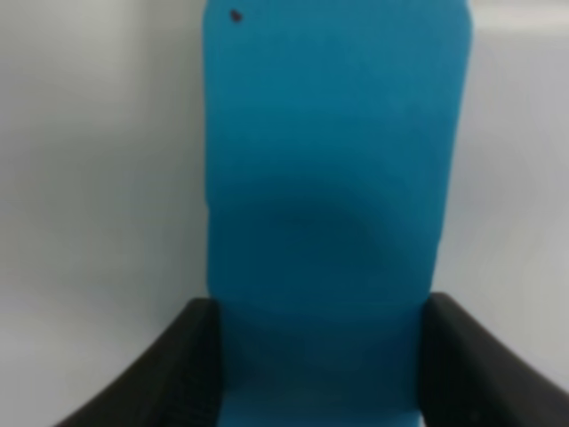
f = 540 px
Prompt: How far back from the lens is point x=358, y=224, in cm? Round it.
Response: 13 cm or so.

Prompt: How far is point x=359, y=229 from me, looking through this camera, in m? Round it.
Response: I'd say 0.13 m.

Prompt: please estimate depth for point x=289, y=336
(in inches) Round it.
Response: Its depth is about 5 in.

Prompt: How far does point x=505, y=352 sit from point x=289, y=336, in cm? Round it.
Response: I'd say 5 cm.

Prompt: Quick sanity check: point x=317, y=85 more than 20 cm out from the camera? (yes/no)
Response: no

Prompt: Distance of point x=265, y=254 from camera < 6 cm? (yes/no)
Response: no

